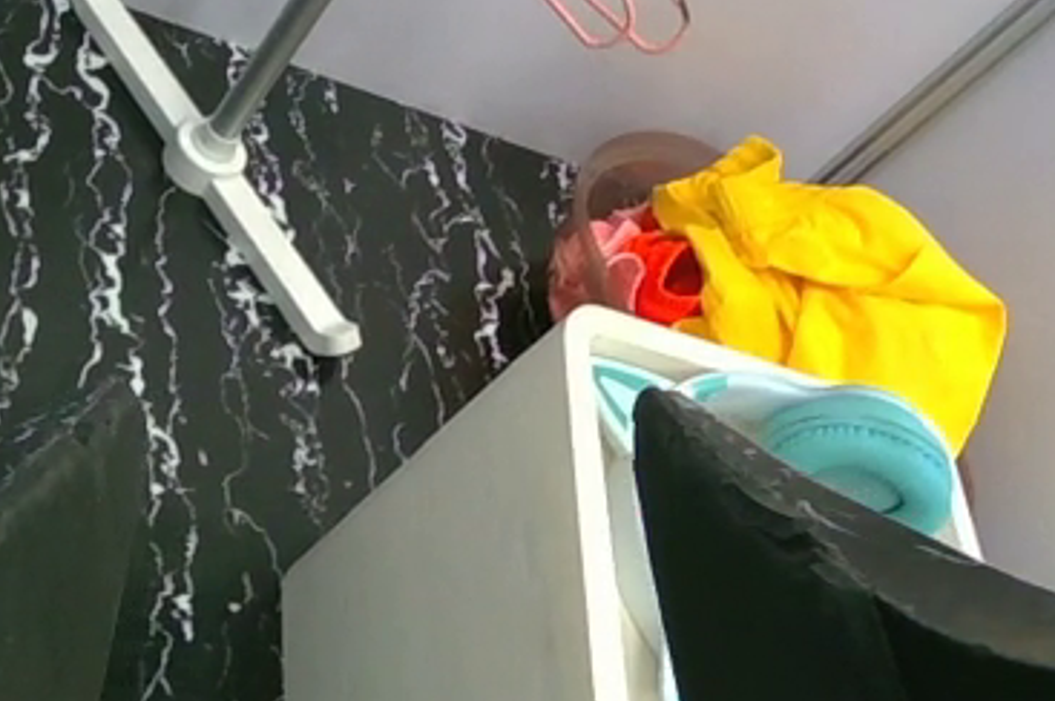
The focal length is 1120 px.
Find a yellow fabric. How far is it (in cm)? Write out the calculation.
Location: (829, 282)
Endpoints: (656, 206), (999, 355)
Size in pixels = √((999 - 656)² + (355 - 206)²) = 374 px
Actual size ≈ 31.1 cm
Distance = focal length × actual size / size in pixels = 1120 × 31.1 / 374 = 93.1 cm
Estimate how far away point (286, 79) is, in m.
0.977
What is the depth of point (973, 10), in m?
1.061
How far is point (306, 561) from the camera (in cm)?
65.0
